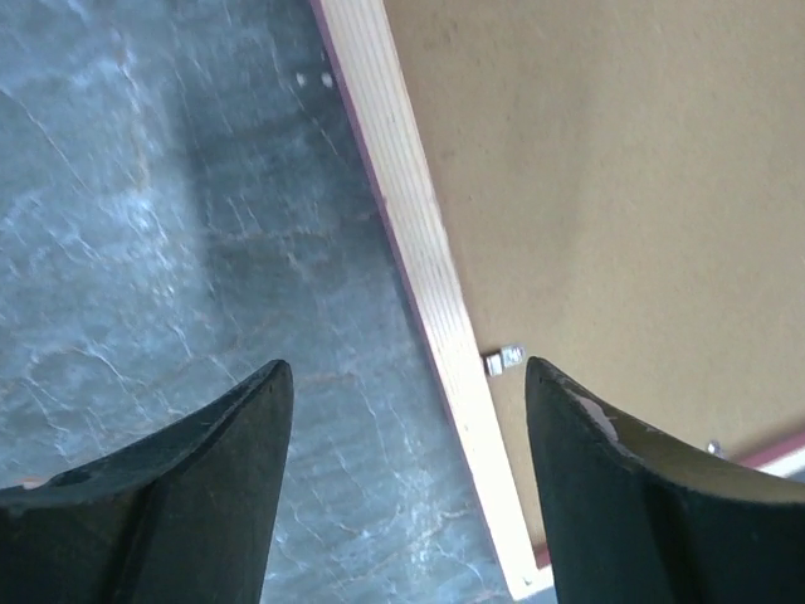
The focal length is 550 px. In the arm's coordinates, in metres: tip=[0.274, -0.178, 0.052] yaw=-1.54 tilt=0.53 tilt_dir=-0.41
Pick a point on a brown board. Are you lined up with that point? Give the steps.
Brown board: pixel (682, 147)
Where the gripper would land: (376, 308)
Error right in the picture: about 0.113 m
Error up in the picture: about 0.051 m
Picture right, in the arm's axes = (cos(yaw), sin(yaw)) = (cos(-1.54), sin(-1.54)) = (0.031, -1.000)
Picture up, in the arm's axes = (-sin(yaw), cos(yaw)) = (1.000, 0.031)
Move = error right * picture right + error up * picture up = 0.113 * (0.031, -1.000) + 0.051 * (1.000, 0.031) = (0.055, -0.111) m
Goal = tip + move = (0.274, -0.178) + (0.055, -0.111) = (0.329, -0.289) m
Length of the move = sqrt(0.055^2 + (-0.111)^2) = 0.124 m
Lined up (within 0.02 m)? 0.124 >= 0.02, so no
